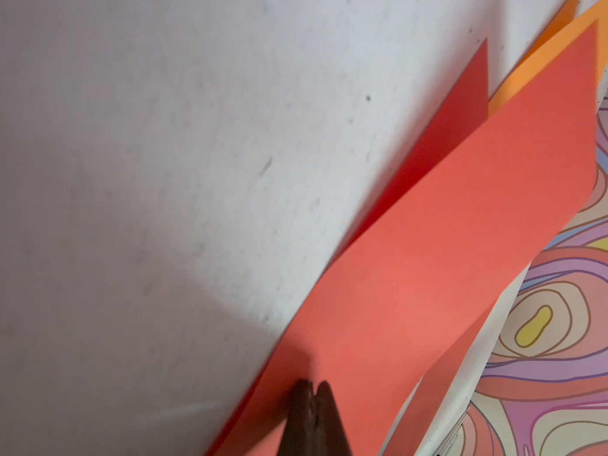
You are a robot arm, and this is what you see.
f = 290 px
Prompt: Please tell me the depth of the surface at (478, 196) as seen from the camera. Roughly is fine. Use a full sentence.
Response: The depth of the surface at (478, 196) is 11 centimetres.

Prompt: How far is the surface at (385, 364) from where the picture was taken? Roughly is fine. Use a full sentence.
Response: From the lens, the surface at (385, 364) is about 13 centimetres away.

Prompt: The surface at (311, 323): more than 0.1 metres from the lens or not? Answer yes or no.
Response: no

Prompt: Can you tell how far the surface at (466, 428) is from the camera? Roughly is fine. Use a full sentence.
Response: In this image, the depth of the surface at (466, 428) is roughly 64 centimetres.

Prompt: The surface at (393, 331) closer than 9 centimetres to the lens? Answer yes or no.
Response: no

